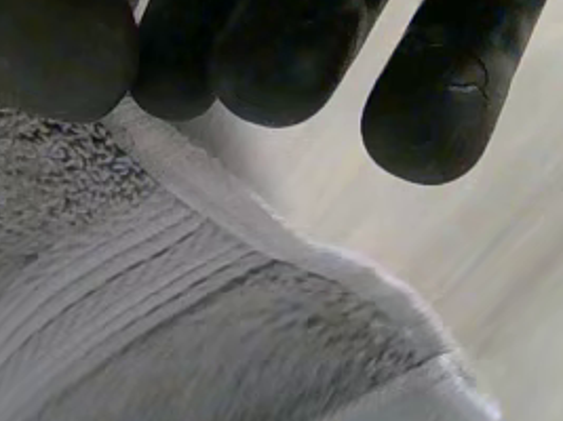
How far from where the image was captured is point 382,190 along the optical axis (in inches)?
26.09

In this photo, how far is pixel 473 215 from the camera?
633 mm

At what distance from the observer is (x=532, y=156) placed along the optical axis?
62.9cm

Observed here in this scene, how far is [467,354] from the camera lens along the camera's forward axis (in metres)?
0.607

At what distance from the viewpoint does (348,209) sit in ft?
2.192

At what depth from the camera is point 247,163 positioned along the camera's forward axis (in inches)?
28.05

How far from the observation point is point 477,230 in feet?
2.062

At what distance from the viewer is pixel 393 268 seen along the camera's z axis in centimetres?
64.3

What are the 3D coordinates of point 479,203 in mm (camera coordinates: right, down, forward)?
(143, -6, 633)

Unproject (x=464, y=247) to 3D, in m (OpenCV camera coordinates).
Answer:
(0.131, 0.026, 0.628)

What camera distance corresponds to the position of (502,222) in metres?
0.624
